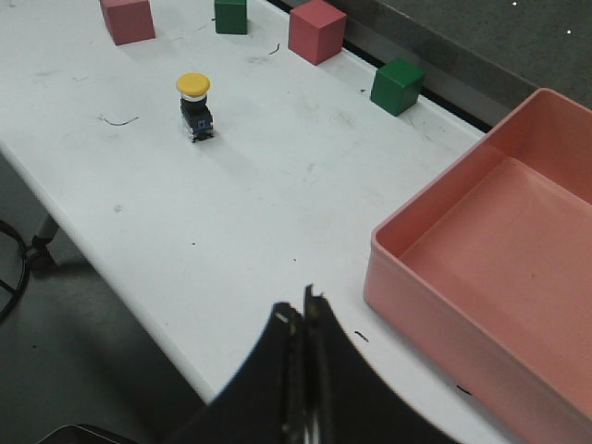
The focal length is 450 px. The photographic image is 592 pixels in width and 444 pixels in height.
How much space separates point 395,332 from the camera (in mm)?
432

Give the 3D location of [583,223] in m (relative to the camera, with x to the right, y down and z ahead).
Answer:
(0.331, 0.014, 0.524)

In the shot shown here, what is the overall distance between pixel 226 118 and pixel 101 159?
16.2 centimetres

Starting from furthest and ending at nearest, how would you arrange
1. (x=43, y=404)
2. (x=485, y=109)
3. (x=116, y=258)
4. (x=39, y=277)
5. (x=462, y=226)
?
(x=39, y=277), (x=43, y=404), (x=485, y=109), (x=462, y=226), (x=116, y=258)

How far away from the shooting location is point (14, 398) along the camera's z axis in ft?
3.53

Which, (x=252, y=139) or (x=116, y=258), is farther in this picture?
(x=252, y=139)

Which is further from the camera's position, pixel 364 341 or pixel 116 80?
pixel 116 80

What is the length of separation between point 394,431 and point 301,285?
0.40 m

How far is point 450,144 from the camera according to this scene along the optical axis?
594 mm

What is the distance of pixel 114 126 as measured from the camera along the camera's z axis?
0.57 metres

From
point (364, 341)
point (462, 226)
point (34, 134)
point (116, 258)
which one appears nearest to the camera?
point (364, 341)

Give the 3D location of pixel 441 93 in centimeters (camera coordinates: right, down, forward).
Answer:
(20.5, -16.2, 63.2)

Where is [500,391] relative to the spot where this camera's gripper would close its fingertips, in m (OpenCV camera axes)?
(0.159, 0.109, 0.242)

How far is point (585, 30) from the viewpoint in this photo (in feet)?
2.01

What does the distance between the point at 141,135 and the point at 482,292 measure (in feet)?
1.42

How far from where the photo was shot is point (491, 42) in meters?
0.58

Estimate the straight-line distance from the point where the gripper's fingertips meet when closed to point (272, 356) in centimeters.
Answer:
3.3

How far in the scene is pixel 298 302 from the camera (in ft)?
1.46

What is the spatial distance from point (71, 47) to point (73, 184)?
26.6 cm

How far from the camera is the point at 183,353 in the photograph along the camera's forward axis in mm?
406

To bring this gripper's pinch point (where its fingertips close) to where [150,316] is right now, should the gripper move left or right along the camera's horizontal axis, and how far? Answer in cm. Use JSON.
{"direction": "left", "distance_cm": 13.6}

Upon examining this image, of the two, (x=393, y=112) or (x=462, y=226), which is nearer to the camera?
(x=462, y=226)

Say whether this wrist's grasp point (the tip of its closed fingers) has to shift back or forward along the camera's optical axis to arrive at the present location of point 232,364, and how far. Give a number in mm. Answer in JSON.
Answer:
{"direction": "forward", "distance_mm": 288}

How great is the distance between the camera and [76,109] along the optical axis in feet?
1.92

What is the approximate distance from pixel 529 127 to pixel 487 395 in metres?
0.32

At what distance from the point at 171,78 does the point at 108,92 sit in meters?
0.09

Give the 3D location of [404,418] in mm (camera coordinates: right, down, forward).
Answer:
(16, 29, 65)
